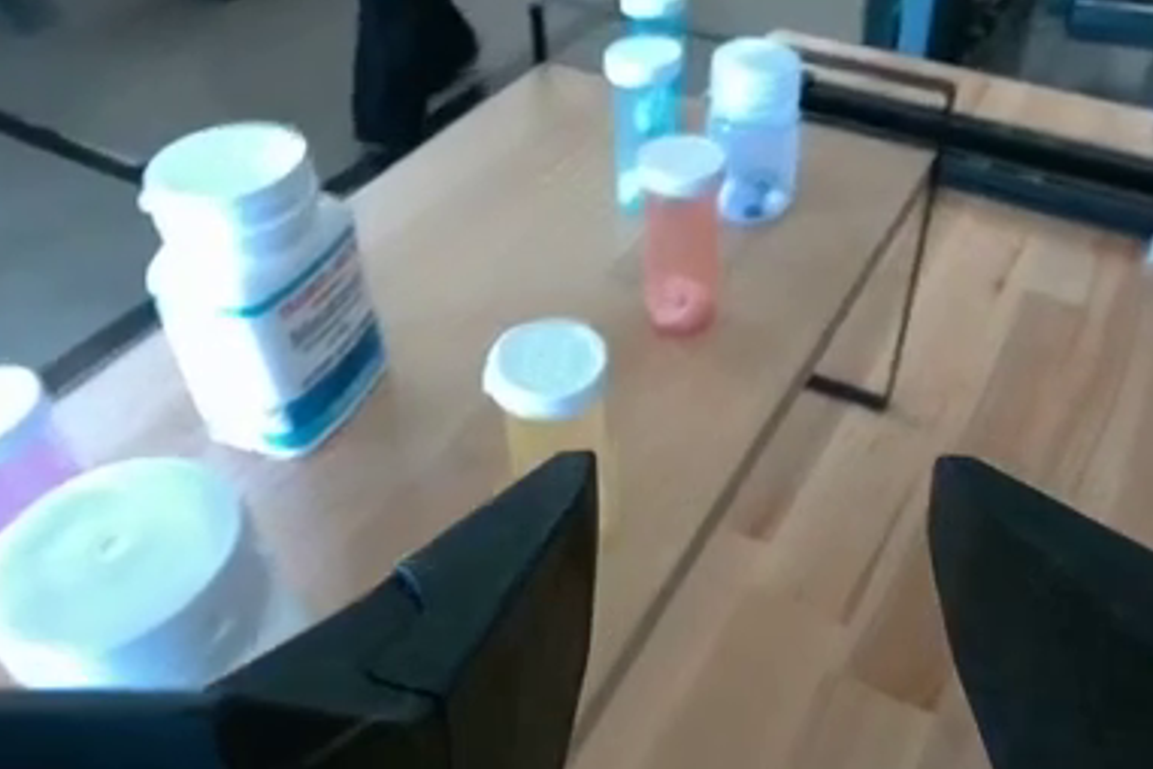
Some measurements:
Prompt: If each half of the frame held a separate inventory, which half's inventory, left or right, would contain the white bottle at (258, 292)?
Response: Left

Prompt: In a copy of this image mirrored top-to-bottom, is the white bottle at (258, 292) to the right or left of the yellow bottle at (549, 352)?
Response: Left

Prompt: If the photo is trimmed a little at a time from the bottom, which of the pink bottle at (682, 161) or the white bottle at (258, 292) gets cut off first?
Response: The white bottle

